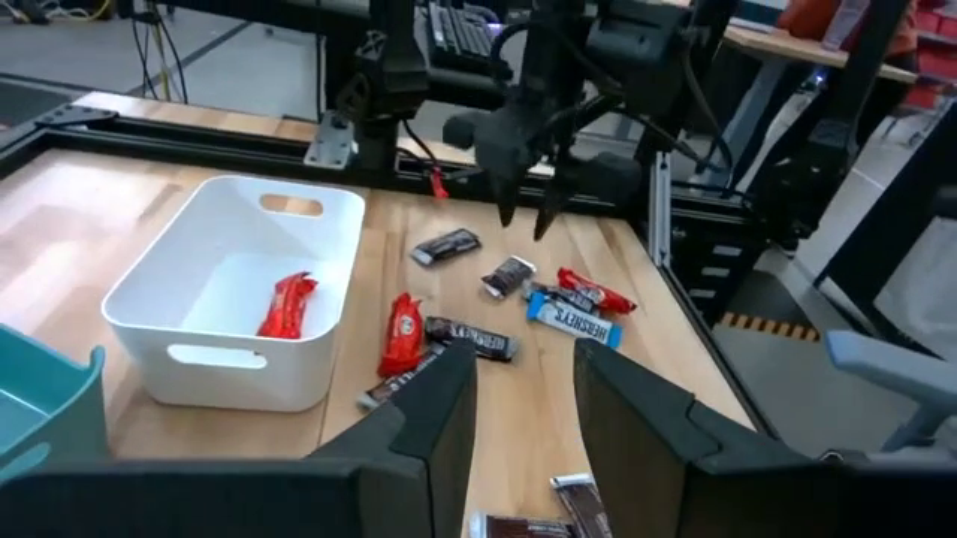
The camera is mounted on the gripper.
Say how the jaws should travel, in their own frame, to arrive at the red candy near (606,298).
115 millimeters to the right, 137 millimeters down, 361 millimeters forward.
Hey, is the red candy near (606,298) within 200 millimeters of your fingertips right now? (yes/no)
No.
